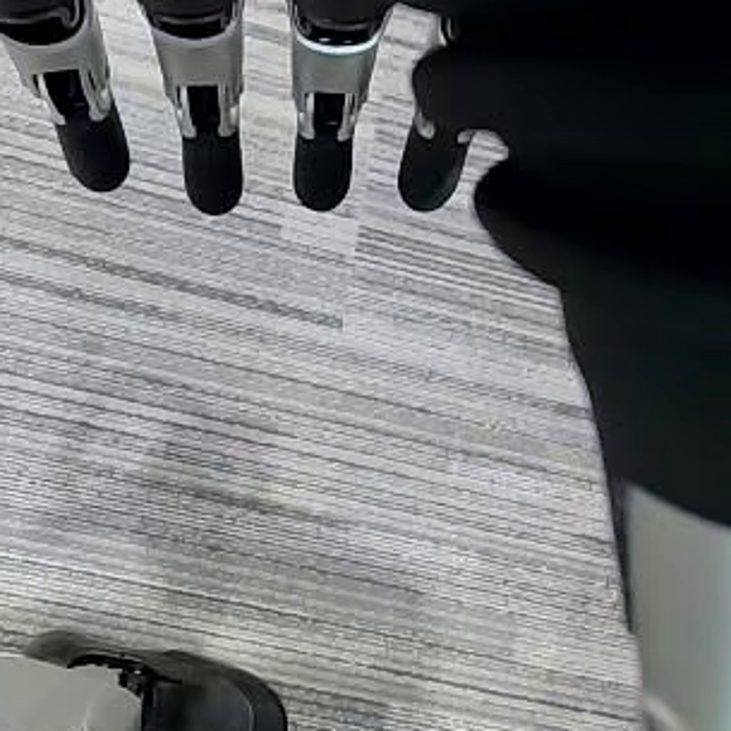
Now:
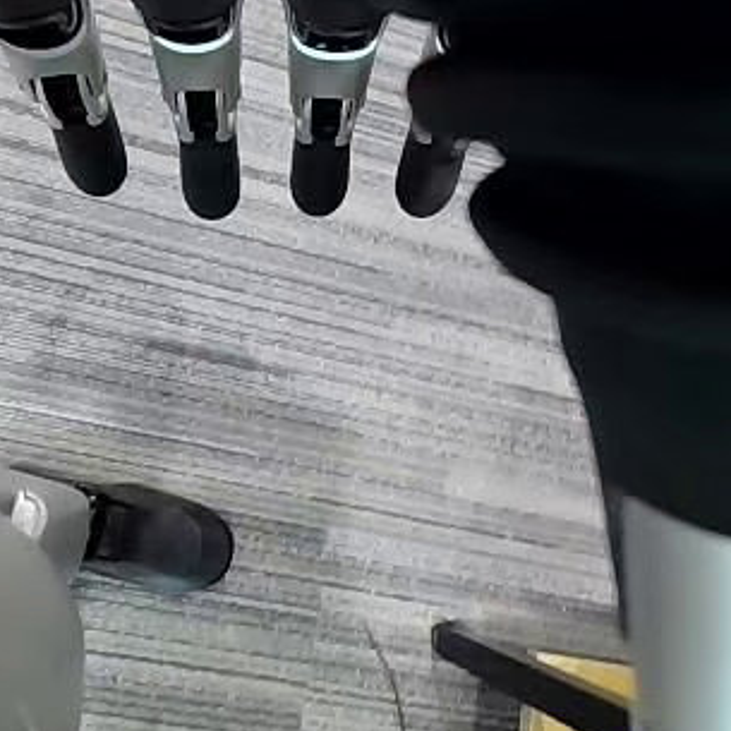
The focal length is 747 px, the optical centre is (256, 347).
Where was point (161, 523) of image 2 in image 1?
[210, 699]
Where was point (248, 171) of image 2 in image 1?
[297, 315]
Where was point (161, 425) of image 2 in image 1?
[209, 583]
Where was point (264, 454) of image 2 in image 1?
[318, 615]
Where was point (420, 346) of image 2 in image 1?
[479, 492]
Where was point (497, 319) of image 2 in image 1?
[558, 462]
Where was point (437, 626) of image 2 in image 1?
out of view
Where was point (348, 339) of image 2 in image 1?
[404, 488]
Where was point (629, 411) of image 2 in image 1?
on the gripper
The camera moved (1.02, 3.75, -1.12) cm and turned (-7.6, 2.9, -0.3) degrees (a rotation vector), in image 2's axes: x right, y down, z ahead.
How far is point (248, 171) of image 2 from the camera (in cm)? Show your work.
Same point in image 1: (297, 315)
Lens distortion: small
With the camera's turn undone = (297, 315) rotated by (7.6, -2.9, 0.3) degrees = (260, 215)
Parallax in y = 215 − 171 = 44 px
Pixels from centre = 215 − 347 = -132 px
Depth = (focal length × move down − pixels from centre × move ahead) ÷ parallax = (747 × 3.75 − (-132) × (-1.12)) ÷ 44 = (2801.25 − 147.84) ÷ 44 = 2653.41 ÷ 44 = 60.3 cm
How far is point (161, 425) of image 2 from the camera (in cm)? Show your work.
Same point in image 1: (209, 583)
Lens distortion: small
With the camera's turn undone = (209, 583) rotated by (7.6, -2.9, 0.3) degrees = (172, 478)
Parallax in y = 478 − 425 = 53 px
Pixels from centre = 478 − 347 = 131 px
Depth = (focal length × move down − pixels from centre × move ahead) ÷ parallax = (747 × 3.75 − 131 × (-1.12)) ÷ 53 = (2801.25 − (-146.72)) ÷ 53 = 2947.97 ÷ 53 = 55.6 cm
